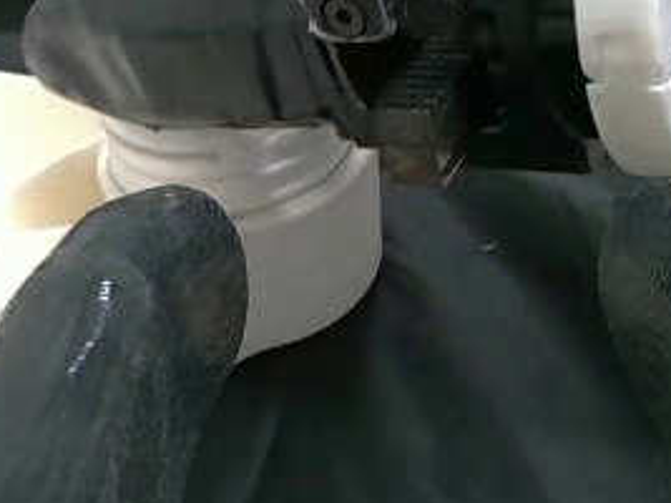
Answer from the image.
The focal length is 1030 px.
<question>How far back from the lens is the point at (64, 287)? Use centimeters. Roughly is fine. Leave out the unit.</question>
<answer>7</answer>
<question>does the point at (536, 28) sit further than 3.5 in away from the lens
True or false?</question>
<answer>True.</answer>
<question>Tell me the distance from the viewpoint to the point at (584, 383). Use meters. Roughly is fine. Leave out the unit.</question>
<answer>0.18</answer>
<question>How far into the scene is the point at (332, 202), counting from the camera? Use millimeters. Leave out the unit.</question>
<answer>185</answer>
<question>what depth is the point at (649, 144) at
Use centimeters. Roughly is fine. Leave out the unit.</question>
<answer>11</answer>
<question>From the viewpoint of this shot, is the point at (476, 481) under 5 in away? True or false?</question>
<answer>False.</answer>
